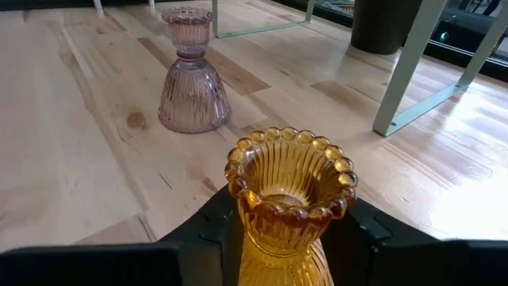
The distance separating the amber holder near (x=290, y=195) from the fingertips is 0.6 cm.
